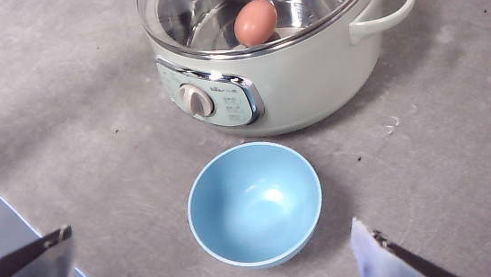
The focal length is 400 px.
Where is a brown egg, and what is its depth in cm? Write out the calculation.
Pixel: (256, 22)
Endpoints: (234, 22), (276, 22)
Size in pixels = 276 − 234 = 42 px
True size ≈ 4.5 cm
Depth = focal length × true size ÷ size in pixels = 400 × 4.5 ÷ 42 = 42.9 cm
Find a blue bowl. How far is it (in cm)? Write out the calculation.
Pixel: (253, 207)
Endpoints: (188, 204), (320, 204)
Size in pixels = 320 − 188 = 132 px
True size ≈ 12.2 cm
Depth = focal length × true size ÷ size in pixels = 400 × 12.2 ÷ 132 = 37.0 cm
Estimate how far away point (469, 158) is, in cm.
38.0
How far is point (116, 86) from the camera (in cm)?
57.4
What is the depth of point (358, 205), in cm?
38.5
